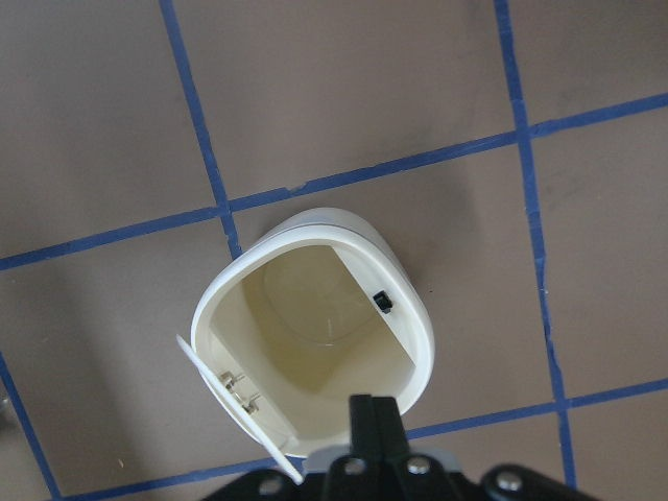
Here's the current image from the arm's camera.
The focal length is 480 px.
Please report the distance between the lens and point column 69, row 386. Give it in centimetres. 43.6
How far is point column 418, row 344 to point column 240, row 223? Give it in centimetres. 19.1
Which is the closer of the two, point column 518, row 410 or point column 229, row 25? point column 229, row 25
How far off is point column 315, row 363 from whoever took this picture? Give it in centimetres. 39.5
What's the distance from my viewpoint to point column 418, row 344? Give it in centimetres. 27.3
